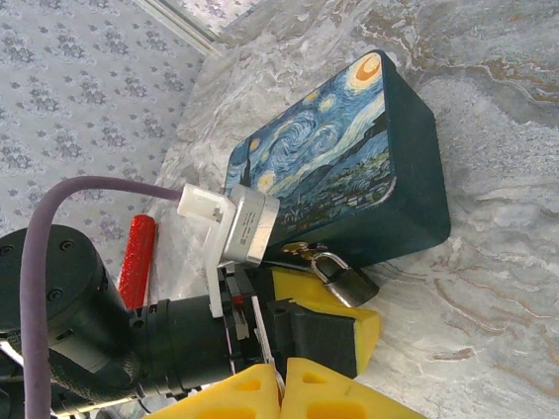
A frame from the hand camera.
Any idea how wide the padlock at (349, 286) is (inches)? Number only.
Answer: 0.9
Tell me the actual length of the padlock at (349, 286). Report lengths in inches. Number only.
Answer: 1.9
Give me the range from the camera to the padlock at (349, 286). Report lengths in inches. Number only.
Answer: 10.7
